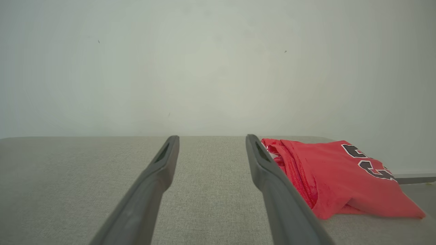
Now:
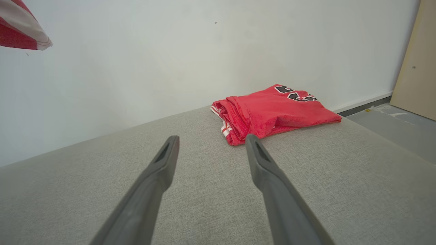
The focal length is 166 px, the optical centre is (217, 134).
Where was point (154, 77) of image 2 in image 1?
[207, 91]
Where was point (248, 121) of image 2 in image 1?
[312, 191]
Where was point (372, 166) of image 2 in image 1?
out of view
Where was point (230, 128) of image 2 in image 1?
hidden
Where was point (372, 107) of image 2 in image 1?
[433, 182]
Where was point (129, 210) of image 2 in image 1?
on the gripper
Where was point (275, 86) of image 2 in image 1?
[342, 143]
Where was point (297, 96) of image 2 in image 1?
[369, 167]
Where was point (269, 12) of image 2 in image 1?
[348, 53]
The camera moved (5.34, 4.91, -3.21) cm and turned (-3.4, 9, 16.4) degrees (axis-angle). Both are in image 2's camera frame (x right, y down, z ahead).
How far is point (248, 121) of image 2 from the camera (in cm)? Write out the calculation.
Same point in image 1: (312, 191)
Lens distortion: small
Corrected for the turn = (312, 191) rotated by (3.4, -9, -16.4) degrees = (289, 154)
Disparity in x = 289 - 248 = 41 px
Pixels from centre = 289 - 217 = 72 px
Depth = (focal length · move right - pixels from centre · move ahead) / disparity = (166 · 5.34 - 72 · (-3.21)) / 41 = (886.44 - (-231.12)) / 41 = 1117.56 / 41 = 27.3 cm
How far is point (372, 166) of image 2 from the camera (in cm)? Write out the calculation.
Same point in image 1: out of view, so can't triangulate
Depth ≈ 20.5 cm
